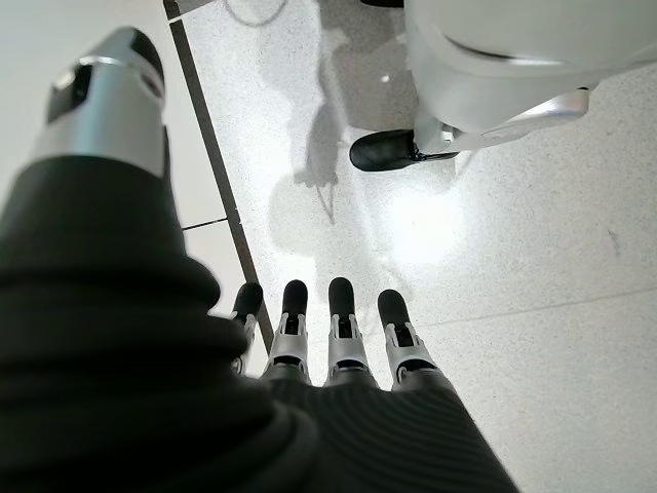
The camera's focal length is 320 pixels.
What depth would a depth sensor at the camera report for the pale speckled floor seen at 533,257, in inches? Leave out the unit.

21

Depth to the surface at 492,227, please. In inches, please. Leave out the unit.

22

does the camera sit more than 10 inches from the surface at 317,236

Yep.

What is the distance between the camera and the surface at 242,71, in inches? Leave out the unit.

24

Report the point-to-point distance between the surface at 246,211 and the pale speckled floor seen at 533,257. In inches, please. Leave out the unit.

19

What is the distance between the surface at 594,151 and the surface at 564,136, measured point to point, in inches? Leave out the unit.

2

